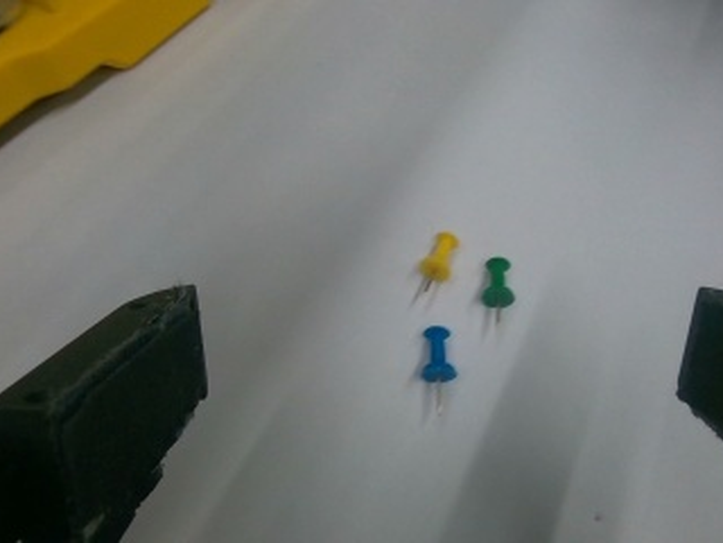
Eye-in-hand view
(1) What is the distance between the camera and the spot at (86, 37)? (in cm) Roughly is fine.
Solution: Roughly 16 cm from the viewpoint.
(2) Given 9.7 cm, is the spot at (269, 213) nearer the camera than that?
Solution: no
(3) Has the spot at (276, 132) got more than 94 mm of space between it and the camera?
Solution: yes
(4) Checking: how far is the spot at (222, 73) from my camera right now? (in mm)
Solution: 184 mm.
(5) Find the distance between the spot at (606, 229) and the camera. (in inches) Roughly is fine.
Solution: The spot at (606, 229) sits about 6 in away.
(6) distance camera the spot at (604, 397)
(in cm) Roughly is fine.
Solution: It's about 12 cm away.
